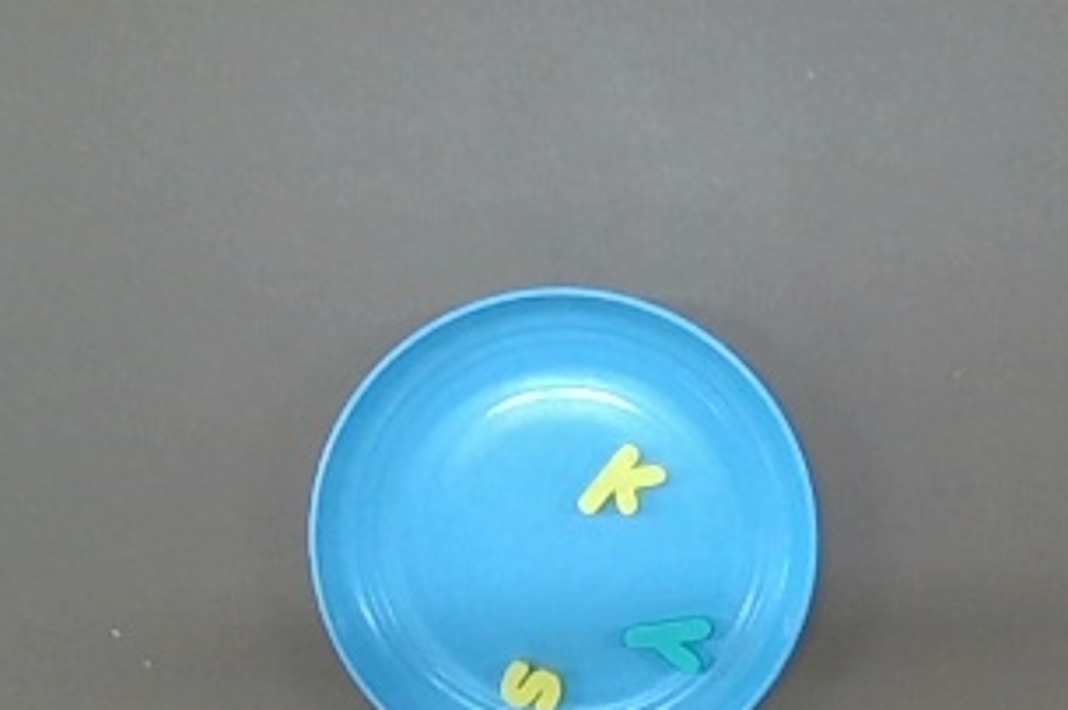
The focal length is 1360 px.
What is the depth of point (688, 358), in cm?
52.4
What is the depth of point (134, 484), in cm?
55.2
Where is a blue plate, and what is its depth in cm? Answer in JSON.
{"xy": [562, 508], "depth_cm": 54.4}
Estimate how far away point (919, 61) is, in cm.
52.2
